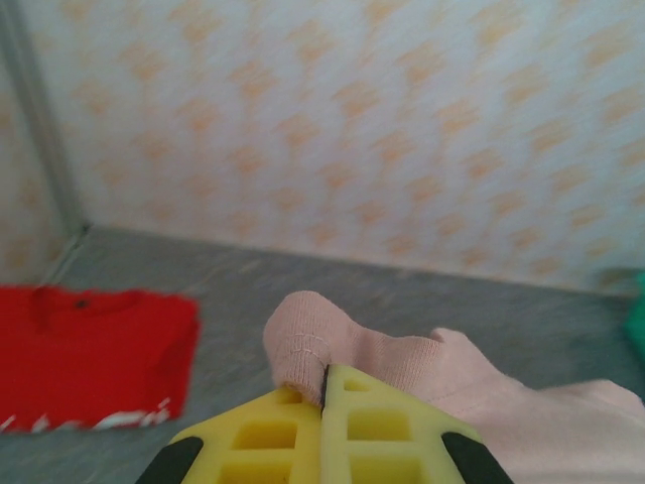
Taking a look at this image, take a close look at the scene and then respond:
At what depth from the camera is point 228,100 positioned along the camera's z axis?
21.43 inches

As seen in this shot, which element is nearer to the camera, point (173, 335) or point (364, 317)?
point (173, 335)

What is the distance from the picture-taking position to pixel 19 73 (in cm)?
49.8

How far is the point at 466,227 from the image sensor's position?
68.5 centimetres

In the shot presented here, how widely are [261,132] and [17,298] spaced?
0.39 metres

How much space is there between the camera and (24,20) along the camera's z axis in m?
0.48

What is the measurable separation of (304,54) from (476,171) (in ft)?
1.02

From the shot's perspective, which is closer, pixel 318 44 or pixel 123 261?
pixel 318 44

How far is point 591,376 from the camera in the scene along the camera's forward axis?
62.6 cm

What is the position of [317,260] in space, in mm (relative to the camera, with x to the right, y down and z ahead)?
(1, 31, 708)

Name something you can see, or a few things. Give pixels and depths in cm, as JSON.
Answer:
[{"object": "red garment", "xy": [91, 359], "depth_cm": 47.1}]

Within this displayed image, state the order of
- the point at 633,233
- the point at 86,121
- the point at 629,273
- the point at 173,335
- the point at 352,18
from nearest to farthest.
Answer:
the point at 352,18 < the point at 173,335 < the point at 86,121 < the point at 633,233 < the point at 629,273

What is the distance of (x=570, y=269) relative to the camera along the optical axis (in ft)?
2.45

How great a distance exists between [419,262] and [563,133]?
309 mm

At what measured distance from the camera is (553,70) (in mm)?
504

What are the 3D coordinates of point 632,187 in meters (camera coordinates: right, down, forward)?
(0.499, -0.089, 0.623)

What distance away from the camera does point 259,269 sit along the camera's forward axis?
0.67m
